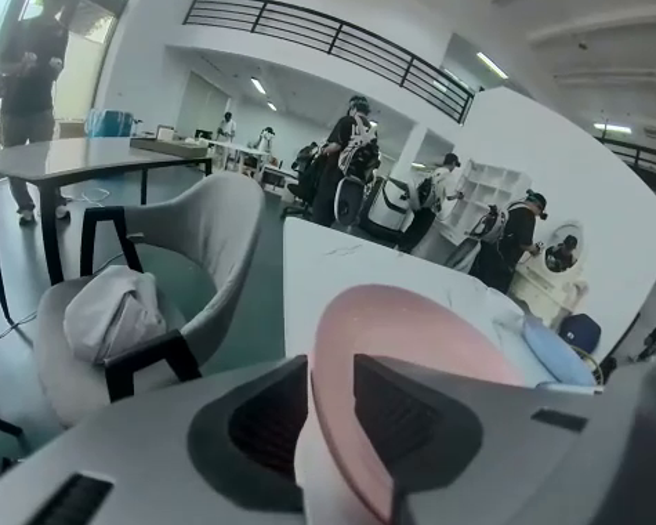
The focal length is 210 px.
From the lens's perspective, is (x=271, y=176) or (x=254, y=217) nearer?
(x=254, y=217)

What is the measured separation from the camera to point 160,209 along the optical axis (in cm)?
47.0

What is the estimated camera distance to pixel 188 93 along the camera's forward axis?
3.558 meters

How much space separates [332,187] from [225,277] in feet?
5.048

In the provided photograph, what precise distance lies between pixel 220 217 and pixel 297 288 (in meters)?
0.359

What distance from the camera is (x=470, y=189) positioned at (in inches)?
112.50

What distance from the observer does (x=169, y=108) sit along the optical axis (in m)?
3.232

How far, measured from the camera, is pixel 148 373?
0.308m

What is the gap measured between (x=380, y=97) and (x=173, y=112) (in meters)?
4.505

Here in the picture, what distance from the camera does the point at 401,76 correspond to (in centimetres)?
310.0

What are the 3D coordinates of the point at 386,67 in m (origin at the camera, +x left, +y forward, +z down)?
(-1.121, 3.003, -3.709)

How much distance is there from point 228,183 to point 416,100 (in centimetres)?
446.5

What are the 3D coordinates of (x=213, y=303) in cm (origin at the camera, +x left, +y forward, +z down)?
(18.1, 30.4, 6.6)

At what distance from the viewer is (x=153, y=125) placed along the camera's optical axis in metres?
3.046

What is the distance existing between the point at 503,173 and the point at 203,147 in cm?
345.9

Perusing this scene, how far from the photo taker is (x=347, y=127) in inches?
63.19

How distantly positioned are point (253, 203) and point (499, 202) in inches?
126.36

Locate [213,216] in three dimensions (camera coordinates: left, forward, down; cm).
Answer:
(29.1, 48.4, -11.6)

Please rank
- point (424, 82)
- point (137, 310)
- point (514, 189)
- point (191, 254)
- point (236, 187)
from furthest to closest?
point (424, 82), point (514, 189), point (191, 254), point (236, 187), point (137, 310)

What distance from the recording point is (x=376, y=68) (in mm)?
3009

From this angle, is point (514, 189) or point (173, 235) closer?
point (173, 235)

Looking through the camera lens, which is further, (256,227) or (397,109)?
(397,109)

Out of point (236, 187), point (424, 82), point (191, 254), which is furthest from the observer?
point (424, 82)
